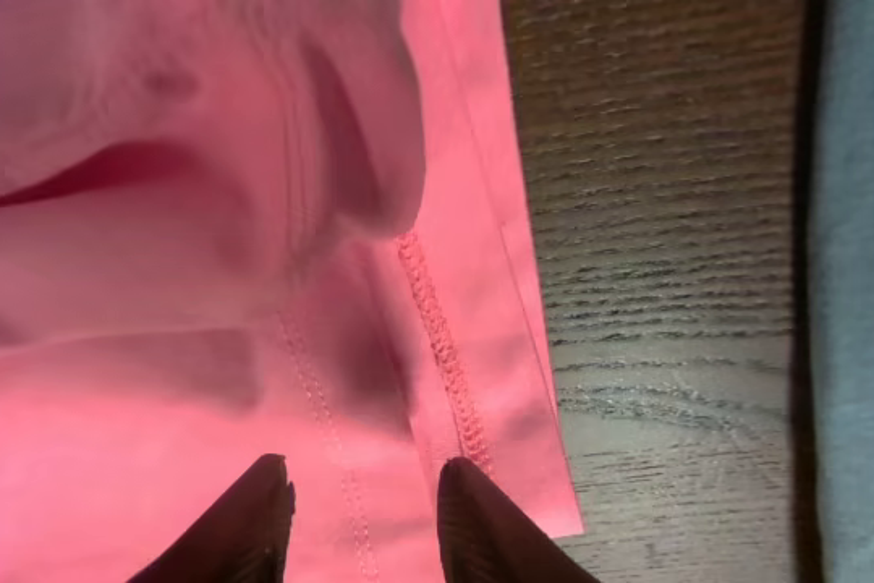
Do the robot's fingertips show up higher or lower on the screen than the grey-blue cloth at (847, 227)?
lower

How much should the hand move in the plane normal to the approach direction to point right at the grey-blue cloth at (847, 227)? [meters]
right by 0.084 meters; up by 0.043 meters

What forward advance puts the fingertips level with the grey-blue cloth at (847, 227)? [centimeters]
1.6 centimeters

